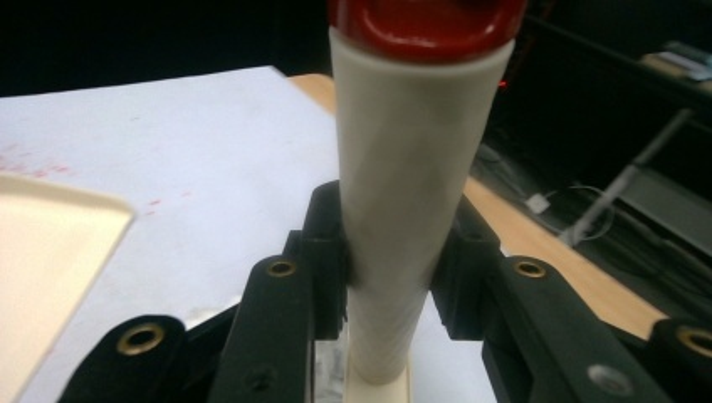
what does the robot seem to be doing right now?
gripping an upright object over a table
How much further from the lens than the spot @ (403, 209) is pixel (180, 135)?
0.287 meters
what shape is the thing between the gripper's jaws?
it's a tall cylinder.
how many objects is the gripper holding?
it's holding one object.
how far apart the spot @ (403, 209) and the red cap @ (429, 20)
0.032 meters
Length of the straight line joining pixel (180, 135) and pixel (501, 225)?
0.341 meters
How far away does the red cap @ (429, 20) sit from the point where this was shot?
0.043 meters
